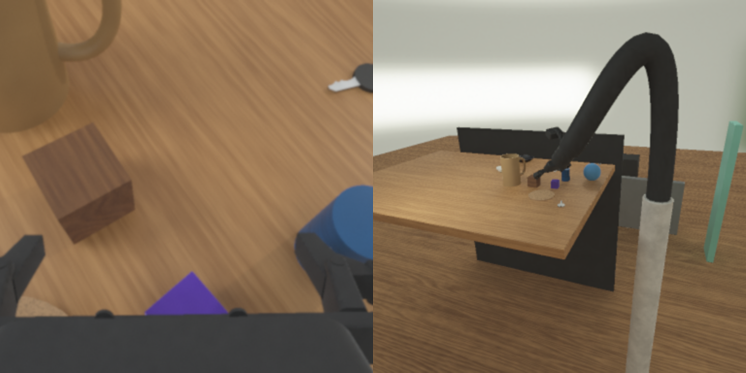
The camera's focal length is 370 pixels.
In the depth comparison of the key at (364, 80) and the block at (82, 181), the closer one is the block.
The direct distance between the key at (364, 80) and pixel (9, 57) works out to twenty-one centimetres.
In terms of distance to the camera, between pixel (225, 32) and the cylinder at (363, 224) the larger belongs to pixel (225, 32).
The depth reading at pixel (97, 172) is seventeen centimetres.
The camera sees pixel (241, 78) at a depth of twenty-five centimetres.
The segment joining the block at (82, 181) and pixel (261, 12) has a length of nineteen centimetres.
